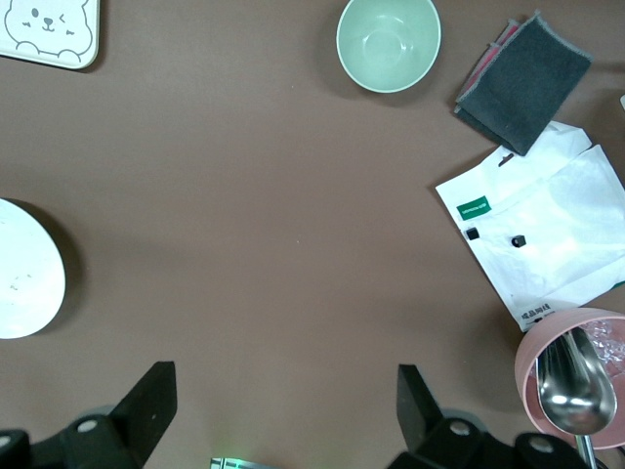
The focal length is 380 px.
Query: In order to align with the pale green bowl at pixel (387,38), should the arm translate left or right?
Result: right
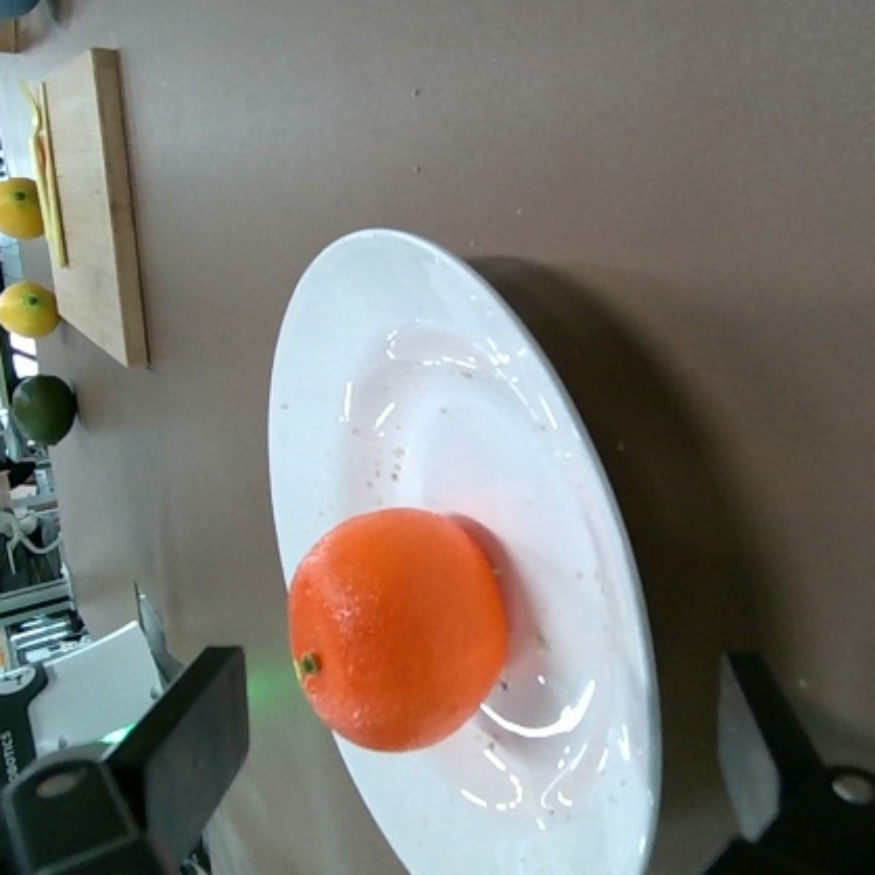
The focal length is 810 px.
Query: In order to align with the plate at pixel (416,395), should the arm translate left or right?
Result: left
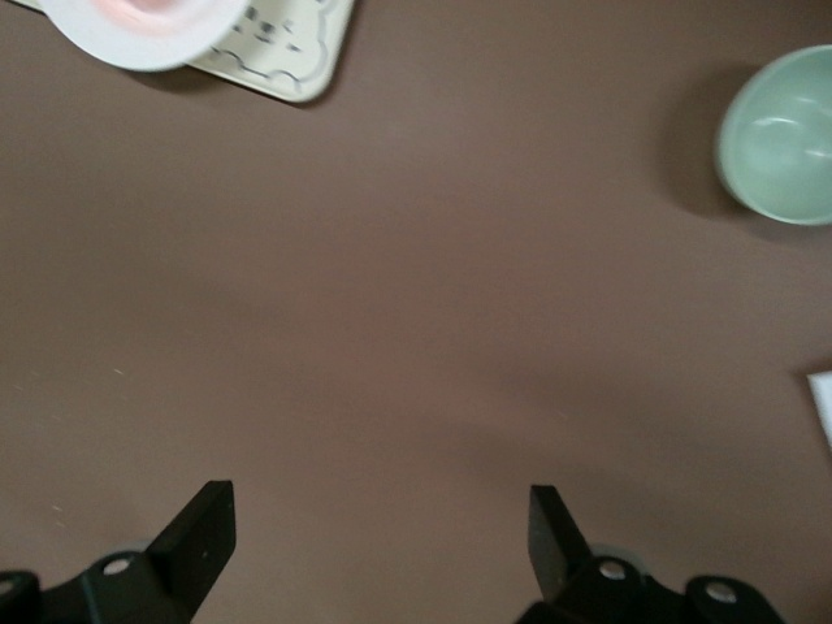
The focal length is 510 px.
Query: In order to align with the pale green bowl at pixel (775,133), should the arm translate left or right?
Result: right
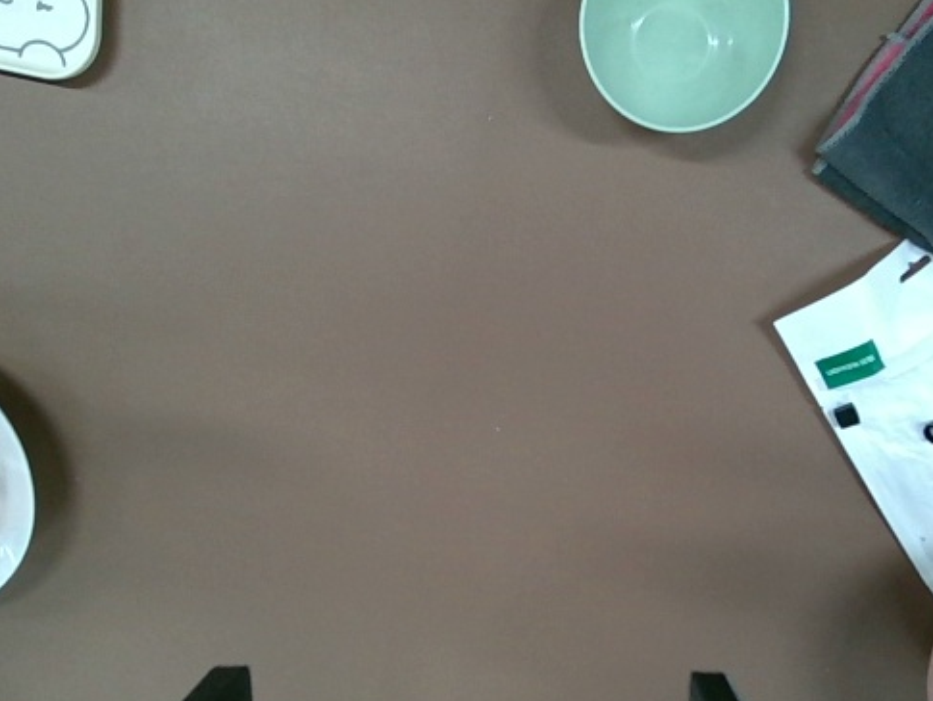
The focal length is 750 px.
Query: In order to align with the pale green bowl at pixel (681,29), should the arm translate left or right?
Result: right
